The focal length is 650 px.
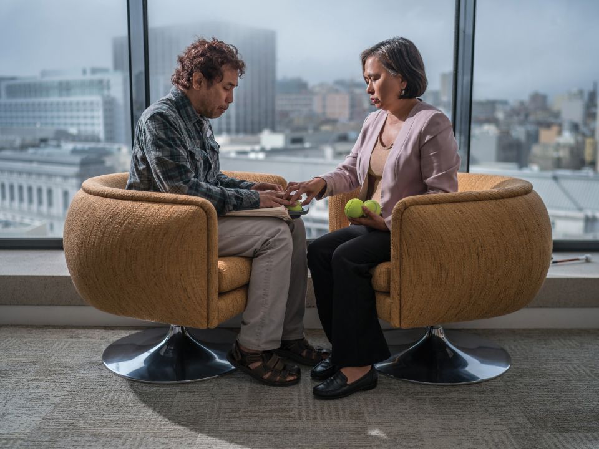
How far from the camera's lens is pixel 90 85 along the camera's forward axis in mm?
3369

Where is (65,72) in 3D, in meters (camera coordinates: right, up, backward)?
(-1.20, 0.78, -3.36)

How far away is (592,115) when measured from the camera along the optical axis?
3363mm

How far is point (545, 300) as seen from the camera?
2941mm

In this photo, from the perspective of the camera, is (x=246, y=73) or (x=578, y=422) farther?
(x=246, y=73)

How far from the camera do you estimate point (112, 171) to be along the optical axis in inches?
137

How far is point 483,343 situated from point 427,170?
0.86 metres

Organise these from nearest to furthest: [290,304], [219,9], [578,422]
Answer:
[578,422]
[290,304]
[219,9]

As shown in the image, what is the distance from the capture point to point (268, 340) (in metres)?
2.36

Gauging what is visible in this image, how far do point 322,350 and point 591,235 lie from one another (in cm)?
177

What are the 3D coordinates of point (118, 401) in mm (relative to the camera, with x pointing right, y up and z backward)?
(-616, -605, -2232)

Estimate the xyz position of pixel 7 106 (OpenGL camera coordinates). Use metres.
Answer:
(-1.54, 0.62, -3.44)

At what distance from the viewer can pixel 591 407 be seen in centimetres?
219

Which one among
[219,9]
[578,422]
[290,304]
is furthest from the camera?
[219,9]

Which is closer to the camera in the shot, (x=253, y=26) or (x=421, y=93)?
(x=421, y=93)

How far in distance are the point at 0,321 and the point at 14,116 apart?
1.12 meters

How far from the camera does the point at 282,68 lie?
10.9ft

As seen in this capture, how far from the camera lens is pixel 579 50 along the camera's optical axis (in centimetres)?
332

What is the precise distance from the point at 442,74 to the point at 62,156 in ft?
6.65

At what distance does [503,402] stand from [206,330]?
1.28 metres

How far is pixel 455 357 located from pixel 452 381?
0.18 metres

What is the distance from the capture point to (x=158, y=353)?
8.39 feet

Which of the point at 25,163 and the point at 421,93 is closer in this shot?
the point at 421,93
